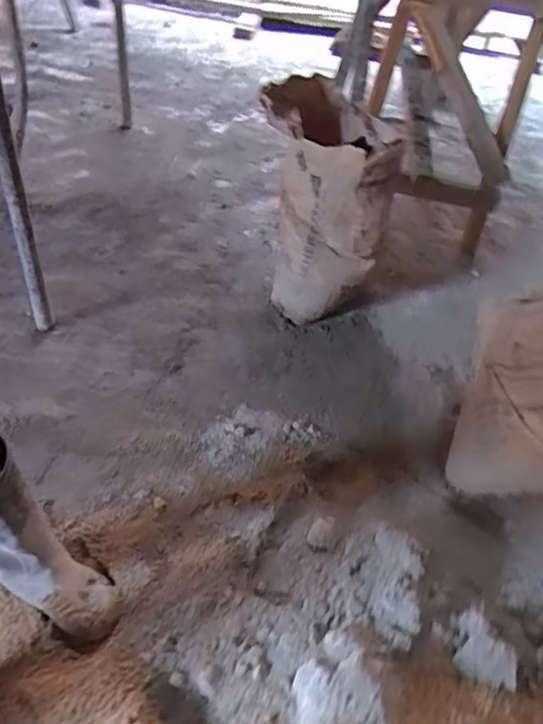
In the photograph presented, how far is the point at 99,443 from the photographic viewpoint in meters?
1.28

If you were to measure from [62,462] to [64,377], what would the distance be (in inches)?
9.70

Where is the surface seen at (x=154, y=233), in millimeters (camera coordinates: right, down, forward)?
(-368, -404, 1813)

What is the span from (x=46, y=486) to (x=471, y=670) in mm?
849

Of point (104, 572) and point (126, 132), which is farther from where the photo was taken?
point (126, 132)

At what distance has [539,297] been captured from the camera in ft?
4.48

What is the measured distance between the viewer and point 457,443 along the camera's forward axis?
4.126 feet

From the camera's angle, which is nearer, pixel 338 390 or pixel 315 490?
pixel 315 490

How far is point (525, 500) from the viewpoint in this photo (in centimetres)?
114.3

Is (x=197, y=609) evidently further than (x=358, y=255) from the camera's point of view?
No

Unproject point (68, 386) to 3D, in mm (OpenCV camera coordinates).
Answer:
(-487, 58, 1380)

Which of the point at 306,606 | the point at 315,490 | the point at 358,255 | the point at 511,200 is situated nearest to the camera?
the point at 306,606

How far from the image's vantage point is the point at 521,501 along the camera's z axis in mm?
1148

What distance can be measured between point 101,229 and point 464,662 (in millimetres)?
1494

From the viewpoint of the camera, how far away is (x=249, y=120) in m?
2.29

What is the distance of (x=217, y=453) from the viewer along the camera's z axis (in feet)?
4.24

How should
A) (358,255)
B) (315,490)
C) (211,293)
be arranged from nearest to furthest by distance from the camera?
(315,490)
(358,255)
(211,293)

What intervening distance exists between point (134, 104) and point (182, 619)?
209.3 cm

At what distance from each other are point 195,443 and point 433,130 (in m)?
1.75

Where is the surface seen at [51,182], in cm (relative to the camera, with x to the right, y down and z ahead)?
(-75.4, -61.6, 197.7)

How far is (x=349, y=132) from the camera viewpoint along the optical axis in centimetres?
129.2

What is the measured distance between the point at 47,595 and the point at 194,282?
0.96 m

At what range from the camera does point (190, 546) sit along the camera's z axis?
110.3 centimetres
